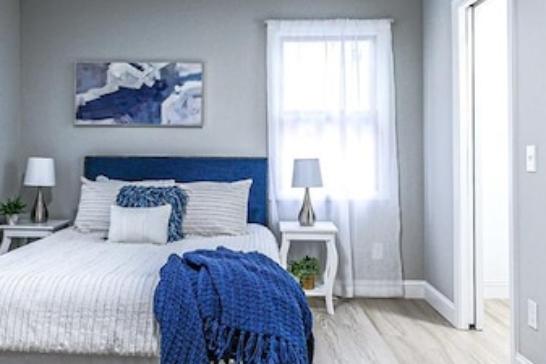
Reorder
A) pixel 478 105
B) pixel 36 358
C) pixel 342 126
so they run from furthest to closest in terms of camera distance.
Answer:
1. pixel 342 126
2. pixel 478 105
3. pixel 36 358

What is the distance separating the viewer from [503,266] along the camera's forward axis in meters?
5.12

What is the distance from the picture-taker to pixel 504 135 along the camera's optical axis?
5140mm

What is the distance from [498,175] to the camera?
516 cm

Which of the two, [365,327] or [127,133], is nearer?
[365,327]

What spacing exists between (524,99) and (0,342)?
267cm

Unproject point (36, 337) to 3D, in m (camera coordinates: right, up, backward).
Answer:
(-0.97, -0.64, -2.48)

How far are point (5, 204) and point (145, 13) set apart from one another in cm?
186

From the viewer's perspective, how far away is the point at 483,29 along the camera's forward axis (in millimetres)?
5159

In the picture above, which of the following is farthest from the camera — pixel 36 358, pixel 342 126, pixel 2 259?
pixel 342 126

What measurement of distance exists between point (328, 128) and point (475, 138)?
124cm

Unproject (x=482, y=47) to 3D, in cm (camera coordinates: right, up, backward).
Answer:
(171, 110, -514)

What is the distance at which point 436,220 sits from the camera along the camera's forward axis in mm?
4682

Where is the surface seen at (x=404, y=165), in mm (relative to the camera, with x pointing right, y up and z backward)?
(1060, 129, -5032)

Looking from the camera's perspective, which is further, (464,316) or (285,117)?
(285,117)

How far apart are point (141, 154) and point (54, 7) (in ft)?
4.59

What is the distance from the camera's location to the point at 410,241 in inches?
198

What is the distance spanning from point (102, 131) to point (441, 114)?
2659mm

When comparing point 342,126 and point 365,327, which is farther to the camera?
point 342,126

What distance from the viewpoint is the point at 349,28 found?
4.95m

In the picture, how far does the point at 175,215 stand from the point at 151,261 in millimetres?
1018

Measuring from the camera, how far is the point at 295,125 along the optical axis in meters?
4.96

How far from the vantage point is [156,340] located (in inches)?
97.8
